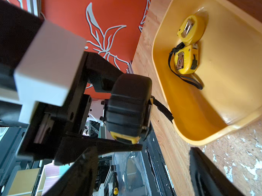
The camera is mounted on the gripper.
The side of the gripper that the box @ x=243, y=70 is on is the right.
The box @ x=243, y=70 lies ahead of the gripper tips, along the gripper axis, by 11 cm.
